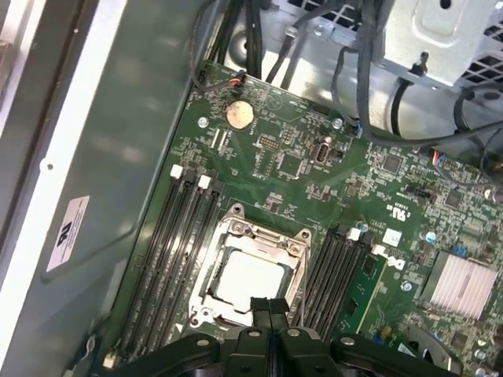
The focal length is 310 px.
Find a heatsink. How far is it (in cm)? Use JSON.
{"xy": [460, 283], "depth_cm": 24.2}
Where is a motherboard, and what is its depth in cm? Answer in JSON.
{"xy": [275, 203], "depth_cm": 24.1}
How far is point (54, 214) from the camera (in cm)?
8.8
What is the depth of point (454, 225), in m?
0.25
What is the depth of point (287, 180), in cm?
24.0
